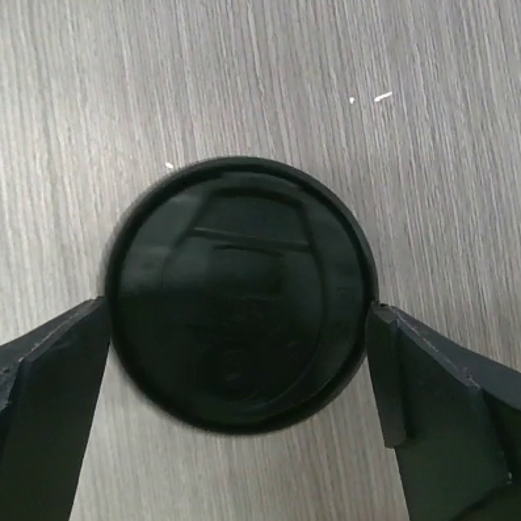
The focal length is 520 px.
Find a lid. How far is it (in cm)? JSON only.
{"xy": [242, 286], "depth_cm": 15.6}
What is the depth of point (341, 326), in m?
0.16
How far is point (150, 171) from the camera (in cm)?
25.3
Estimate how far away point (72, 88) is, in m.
0.25
